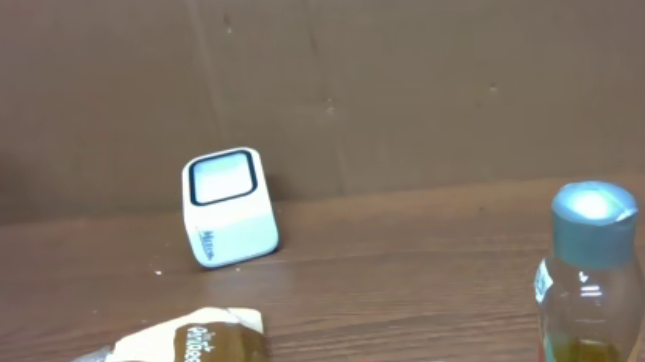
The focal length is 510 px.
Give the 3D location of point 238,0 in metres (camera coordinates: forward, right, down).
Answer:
(0.595, -0.093, -0.203)

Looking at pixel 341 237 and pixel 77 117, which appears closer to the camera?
pixel 341 237

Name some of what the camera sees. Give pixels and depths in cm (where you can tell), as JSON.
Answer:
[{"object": "dark window", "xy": [222, 177]}, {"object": "silver cap", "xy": [595, 228], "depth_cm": 17.9}]

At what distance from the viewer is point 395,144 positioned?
0.611 meters

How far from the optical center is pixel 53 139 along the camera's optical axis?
2.454 feet

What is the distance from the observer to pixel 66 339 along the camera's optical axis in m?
0.475

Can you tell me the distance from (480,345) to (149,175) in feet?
1.744

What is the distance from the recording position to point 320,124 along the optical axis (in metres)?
0.626

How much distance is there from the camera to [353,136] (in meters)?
0.621

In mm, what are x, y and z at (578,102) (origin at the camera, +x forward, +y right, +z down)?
(534, 280, -86)

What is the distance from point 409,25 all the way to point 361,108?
109 mm

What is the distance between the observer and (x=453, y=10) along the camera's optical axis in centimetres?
53.4

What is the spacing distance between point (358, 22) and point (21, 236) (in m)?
0.568

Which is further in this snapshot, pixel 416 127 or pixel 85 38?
pixel 85 38

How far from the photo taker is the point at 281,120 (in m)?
0.640

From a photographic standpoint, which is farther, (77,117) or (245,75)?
(77,117)

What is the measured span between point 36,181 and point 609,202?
80.4 centimetres

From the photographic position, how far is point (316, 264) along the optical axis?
50.5 cm
